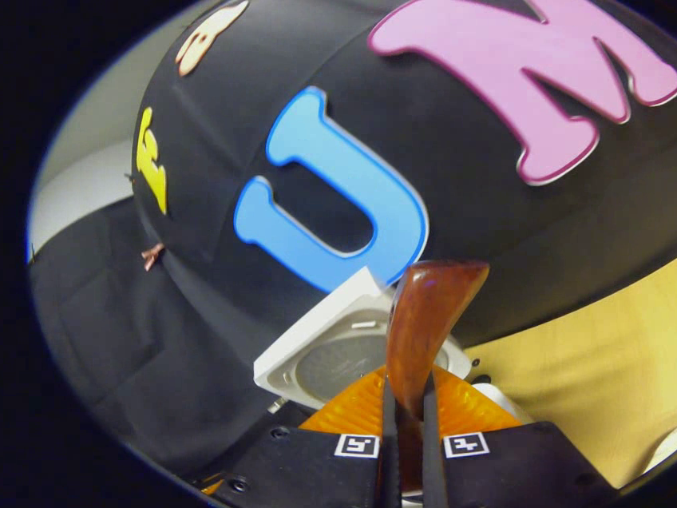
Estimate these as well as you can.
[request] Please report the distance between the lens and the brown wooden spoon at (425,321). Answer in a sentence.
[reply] It's about 83 millimetres away.
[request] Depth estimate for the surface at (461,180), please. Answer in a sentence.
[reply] It's about 217 millimetres away.
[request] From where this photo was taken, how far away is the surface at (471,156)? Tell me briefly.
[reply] Around 204 millimetres.
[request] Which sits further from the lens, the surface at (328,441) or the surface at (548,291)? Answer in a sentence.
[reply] That would be the surface at (548,291).
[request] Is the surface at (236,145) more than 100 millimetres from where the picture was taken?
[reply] Yes.
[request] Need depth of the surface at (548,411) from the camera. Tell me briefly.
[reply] Approximately 222 millimetres.
